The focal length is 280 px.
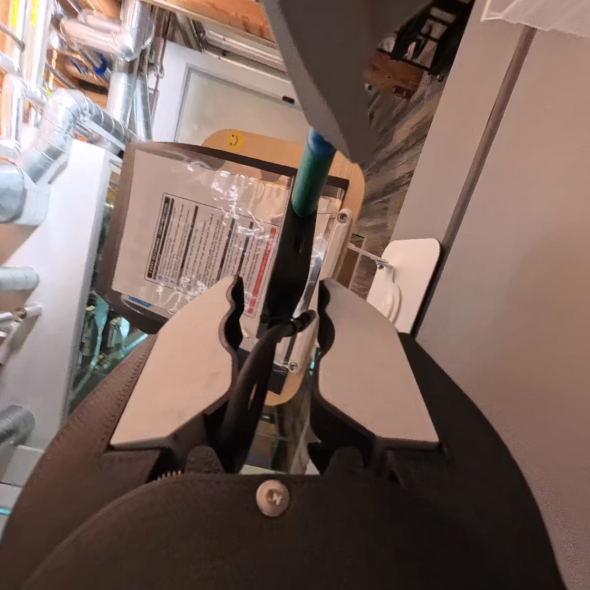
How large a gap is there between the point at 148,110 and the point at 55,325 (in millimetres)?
2471

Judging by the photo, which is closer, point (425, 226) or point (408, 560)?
point (408, 560)

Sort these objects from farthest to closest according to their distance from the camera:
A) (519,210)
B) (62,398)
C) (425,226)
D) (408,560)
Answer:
(62,398) > (425,226) > (519,210) > (408,560)

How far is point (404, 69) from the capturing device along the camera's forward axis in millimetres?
2503

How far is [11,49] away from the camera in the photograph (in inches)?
79.81

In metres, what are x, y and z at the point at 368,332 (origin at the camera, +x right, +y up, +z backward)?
(0.024, -0.012, -0.094)

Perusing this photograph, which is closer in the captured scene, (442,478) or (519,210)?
(442,478)

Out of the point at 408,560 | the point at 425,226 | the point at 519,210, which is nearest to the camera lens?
the point at 408,560

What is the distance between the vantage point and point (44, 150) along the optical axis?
2092 mm

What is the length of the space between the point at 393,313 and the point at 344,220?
6.59 inches

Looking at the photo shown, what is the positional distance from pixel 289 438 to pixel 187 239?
3.691 meters

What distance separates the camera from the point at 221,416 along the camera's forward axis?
0.226 ft

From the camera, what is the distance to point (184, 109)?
3585 millimetres

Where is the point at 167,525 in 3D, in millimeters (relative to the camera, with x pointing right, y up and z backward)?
(-21, -38, -45)

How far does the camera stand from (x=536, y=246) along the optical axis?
249 mm

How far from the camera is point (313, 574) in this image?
0.041m

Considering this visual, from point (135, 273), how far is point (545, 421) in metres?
0.475

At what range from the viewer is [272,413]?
3981 mm

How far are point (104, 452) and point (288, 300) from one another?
6.9cm

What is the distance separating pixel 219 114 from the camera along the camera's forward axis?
3.646m

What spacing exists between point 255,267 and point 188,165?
0.549 feet

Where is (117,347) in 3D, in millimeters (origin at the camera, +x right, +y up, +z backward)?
(-2751, -809, -4244)
